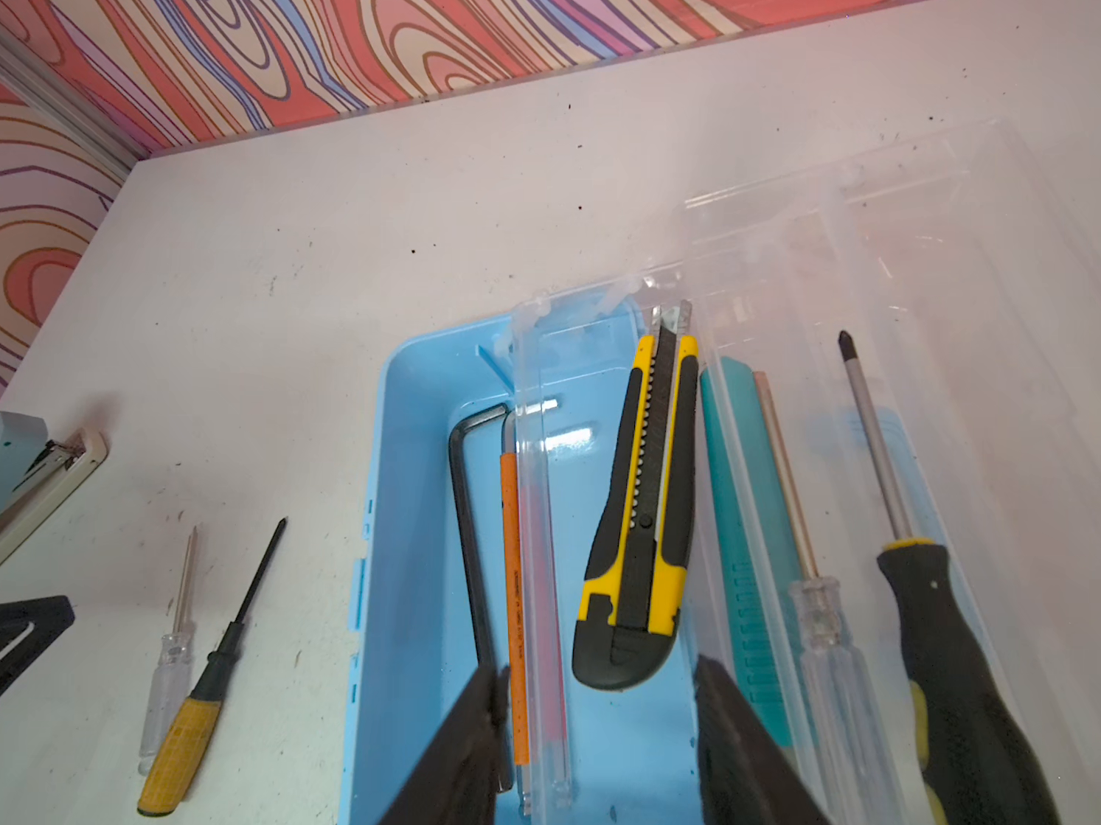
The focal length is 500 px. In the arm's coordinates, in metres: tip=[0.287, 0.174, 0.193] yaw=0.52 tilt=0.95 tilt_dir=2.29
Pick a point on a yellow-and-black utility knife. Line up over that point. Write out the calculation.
Yellow-and-black utility knife: pixel (634, 582)
Spot straight below the gripper: (653, 678)
Offset right in the picture ≈ -0.005 m
Offset up in the picture ≈ 0.031 m
Picture right, in the arm's axes = (cos(yaw), sin(yaw)) = (cos(0.52), sin(0.52)) = (0.868, 0.497)
Picture up, in the arm's axes = (-sin(yaw), cos(yaw)) = (-0.497, 0.868)
Move = offset right · picture right + offset up · picture up = -0.005 · (0.868, 0.497) + 0.031 · (-0.497, 0.868) = (-0.020, 0.024) m
Goal = tip + move = (0.287, 0.174) + (-0.020, 0.024) = (0.267, 0.198) m
Distance to move = √((-0.020)² + 0.024²) = 0.031 m
Lined up before the move (within 0.02 m)? 0.031 ≥ 0.02, so no
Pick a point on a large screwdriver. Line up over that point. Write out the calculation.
Large screwdriver: pixel (983, 778)
Spot straight below the gripper: (653, 678)
Offset right in the picture ≈ 0.081 m
Offset up in the picture ≈ -0.019 m
Picture right, in the arm's axes = (cos(yaw), sin(yaw)) = (cos(0.52), sin(0.52)) = (0.868, 0.497)
Picture up, in the arm's axes = (-sin(yaw), cos(yaw)) = (-0.497, 0.868)
Move = offset right · picture right + offset up · picture up = 0.081 · (0.868, 0.497) + (-0.019) · (-0.497, 0.868) = (0.080, 0.024) m
Goal = tip + move = (0.287, 0.174) + (0.080, 0.024) = (0.367, 0.198) m
Distance to move = √(0.080² + 0.024²) = 0.084 m
Lined up before the move (within 0.02 m)? 0.084 ≥ 0.02, so no
